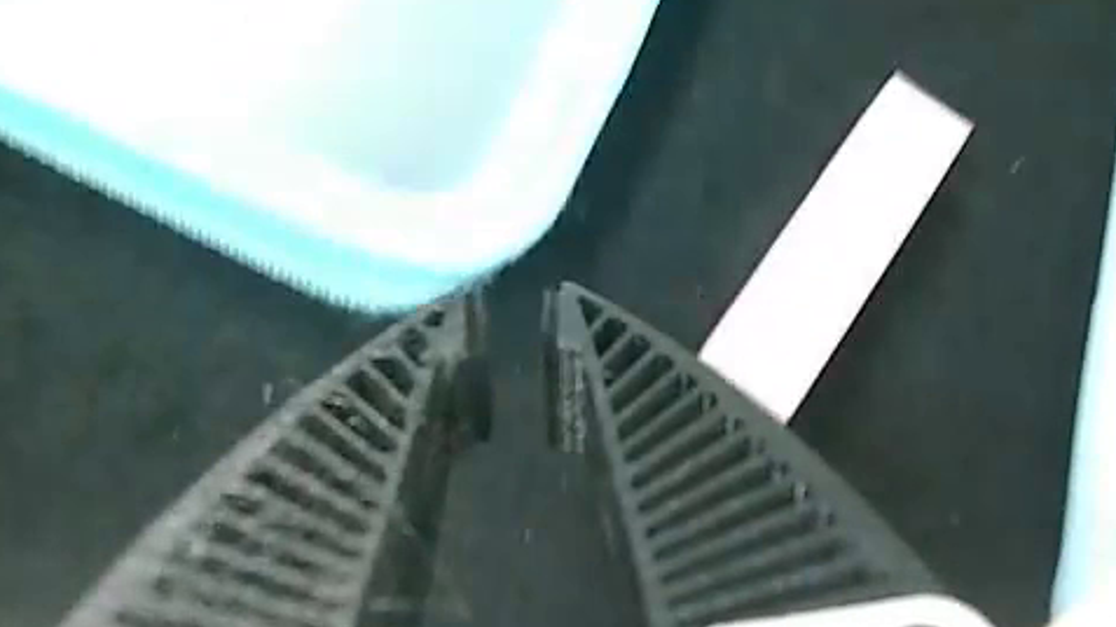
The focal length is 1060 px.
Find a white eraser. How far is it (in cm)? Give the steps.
Position in the image: (834, 244)
Edge pixels: (794, 214), (881, 274)
Apparent span = sqrt((881 - 794)^2 + (274 - 214)^2) = 106 px
Actual span ≈ 1.8 cm
Distance from the camera = focal length * actual span / apparent span = 1060 * 1.8 / 106 = 18.0 cm
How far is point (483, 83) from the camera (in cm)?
19.5
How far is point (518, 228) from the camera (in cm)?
16.7
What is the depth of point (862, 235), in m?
0.185
